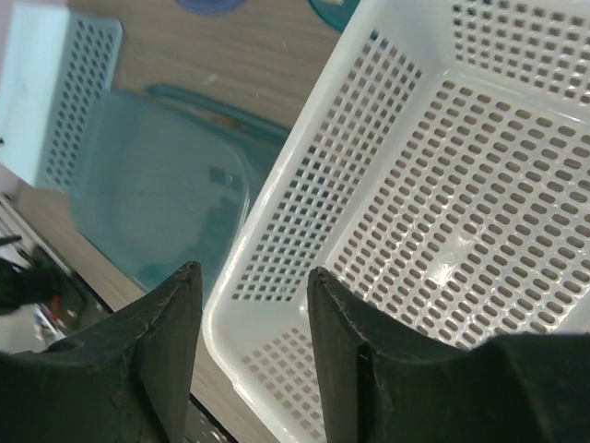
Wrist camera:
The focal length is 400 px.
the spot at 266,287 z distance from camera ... 37.8 centimeters
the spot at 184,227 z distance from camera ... 39.9 centimeters
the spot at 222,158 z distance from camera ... 37.8 centimeters
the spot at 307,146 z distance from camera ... 31.7 centimeters
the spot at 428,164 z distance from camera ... 36.2 centimeters
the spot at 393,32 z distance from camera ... 30.4 centimeters
